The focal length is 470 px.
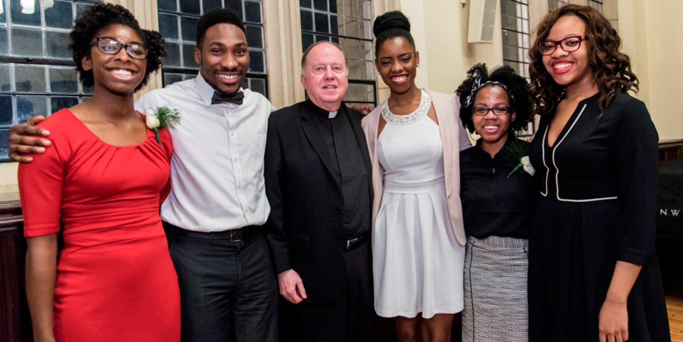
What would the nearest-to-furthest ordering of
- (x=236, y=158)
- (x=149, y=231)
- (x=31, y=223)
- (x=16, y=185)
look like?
(x=31, y=223) → (x=149, y=231) → (x=236, y=158) → (x=16, y=185)

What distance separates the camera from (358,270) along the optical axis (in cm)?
215

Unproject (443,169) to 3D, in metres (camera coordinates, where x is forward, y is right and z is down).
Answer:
(2.23, 0.48, -0.01)

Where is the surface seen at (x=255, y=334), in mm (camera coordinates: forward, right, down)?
(1928, -351, 663)

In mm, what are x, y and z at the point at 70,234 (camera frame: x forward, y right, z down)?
(1489, -851, 198)

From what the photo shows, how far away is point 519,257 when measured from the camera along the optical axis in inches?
79.4

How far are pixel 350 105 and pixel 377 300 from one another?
1.11 m

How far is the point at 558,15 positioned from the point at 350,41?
2.92 metres

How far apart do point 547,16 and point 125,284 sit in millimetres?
1854

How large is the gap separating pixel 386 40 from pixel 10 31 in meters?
2.19

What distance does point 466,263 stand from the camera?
7.18ft

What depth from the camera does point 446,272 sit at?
219 centimetres

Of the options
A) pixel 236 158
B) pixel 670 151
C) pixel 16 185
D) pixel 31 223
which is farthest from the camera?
pixel 670 151

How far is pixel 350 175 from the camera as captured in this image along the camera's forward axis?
2135 millimetres

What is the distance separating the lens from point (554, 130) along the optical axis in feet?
6.20

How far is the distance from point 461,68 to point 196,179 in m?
3.85

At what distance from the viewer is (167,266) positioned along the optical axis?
169 centimetres

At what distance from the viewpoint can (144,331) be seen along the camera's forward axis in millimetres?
1597

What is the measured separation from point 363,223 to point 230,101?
79 centimetres

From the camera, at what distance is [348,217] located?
211cm

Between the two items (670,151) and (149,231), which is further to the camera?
(670,151)

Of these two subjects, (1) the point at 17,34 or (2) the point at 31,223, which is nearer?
(2) the point at 31,223

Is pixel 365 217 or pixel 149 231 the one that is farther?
pixel 365 217
